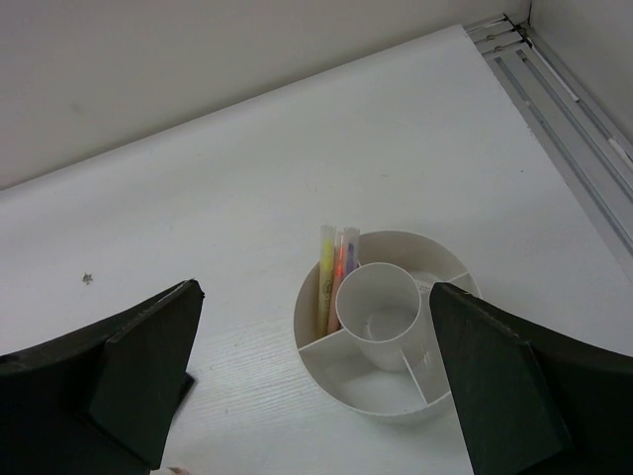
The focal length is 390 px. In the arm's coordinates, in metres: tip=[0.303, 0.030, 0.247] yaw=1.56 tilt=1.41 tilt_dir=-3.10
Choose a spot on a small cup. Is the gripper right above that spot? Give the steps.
Small cup: pixel (381, 312)
Going straight down, the gripper lands at: (395, 394)
Gap right in the picture ~ -0.004 m
Gap up in the picture ~ 0.071 m
Picture right, in the arm's axes = (cos(yaw), sin(yaw)) = (cos(1.56), sin(1.56)) = (0.011, 1.000)
Picture up, in the arm's axes = (-sin(yaw), cos(yaw)) = (-1.000, 0.011)
Move = gap right * picture right + gap up * picture up = -0.004 * (0.011, 1.000) + 0.071 * (-1.000, 0.011) = (-0.071, -0.003) m
New position = tip + move = (0.303, 0.030) + (-0.071, -0.003) = (0.232, 0.027) m
Length of the move = sqrt((-0.071)**2 + (-0.003)**2) = 0.071 m
Lined up (within 0.02 m)? 0.071 >= 0.02, so no
